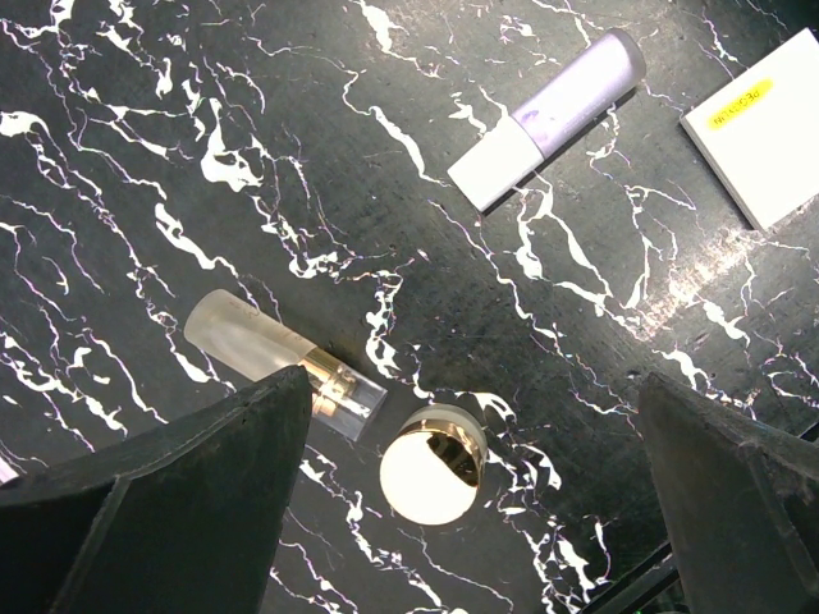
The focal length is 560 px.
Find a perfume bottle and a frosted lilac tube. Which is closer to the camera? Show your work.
Perfume bottle: pixel (233, 331), depth: about 31.6 cm
Frosted lilac tube: pixel (602, 73), depth: about 28.4 cm
Depths: 28.4 < 31.6
Closer to the camera: frosted lilac tube
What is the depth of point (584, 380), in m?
0.332
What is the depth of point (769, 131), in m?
0.293
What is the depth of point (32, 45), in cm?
33.6
